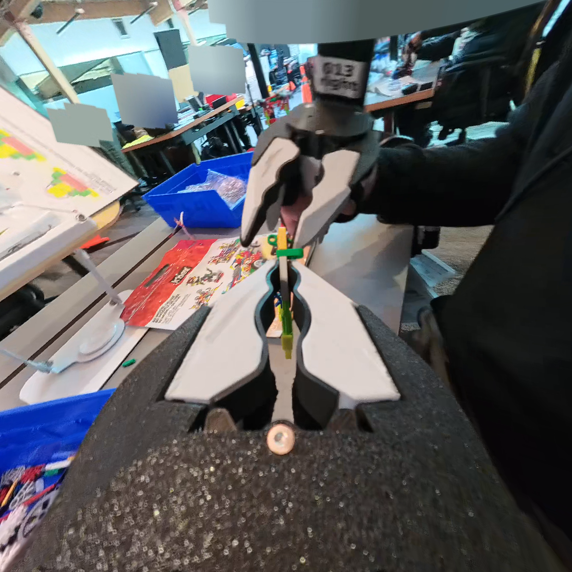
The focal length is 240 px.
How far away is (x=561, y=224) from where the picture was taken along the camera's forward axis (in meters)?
0.180

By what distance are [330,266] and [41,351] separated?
54.5 cm

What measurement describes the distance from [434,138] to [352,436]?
2.543 m

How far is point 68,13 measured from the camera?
4.730 meters

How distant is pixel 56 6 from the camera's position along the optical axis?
181.03 inches

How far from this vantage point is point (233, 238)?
524 mm

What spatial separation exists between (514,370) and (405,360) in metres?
0.200

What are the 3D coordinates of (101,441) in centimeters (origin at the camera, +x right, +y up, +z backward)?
(-4.2, -3.5, -5.4)

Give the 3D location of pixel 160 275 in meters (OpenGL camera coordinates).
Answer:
(-0.264, 0.022, -0.504)

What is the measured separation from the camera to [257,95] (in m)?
2.782

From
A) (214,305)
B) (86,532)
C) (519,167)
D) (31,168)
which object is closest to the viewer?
(86,532)

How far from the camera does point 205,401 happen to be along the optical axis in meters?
0.062

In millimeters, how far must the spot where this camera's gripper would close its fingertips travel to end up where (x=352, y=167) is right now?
89

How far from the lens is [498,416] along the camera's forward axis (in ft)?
0.708

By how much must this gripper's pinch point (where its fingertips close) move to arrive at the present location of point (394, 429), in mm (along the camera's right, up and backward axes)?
(26, -49, 95)

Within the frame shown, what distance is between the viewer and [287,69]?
448.8 centimetres

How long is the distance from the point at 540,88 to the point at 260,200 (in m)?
0.328

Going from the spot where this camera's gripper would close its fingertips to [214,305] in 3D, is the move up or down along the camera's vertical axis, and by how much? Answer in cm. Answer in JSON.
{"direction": "down", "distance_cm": 2.3}

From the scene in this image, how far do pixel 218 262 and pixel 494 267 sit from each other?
0.414m

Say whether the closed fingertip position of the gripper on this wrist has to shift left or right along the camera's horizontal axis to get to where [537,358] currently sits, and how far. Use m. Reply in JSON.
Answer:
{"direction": "right", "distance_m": 0.190}

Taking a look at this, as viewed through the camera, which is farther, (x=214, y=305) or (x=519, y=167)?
(x=519, y=167)

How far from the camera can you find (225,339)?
80 mm

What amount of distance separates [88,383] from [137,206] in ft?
13.989

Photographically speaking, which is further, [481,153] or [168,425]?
[481,153]

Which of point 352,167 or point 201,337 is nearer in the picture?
point 201,337

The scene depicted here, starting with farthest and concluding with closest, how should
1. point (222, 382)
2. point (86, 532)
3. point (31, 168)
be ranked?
point (31, 168) → point (222, 382) → point (86, 532)

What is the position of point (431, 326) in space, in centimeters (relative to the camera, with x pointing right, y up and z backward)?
(20.0, -5.6, -33.0)
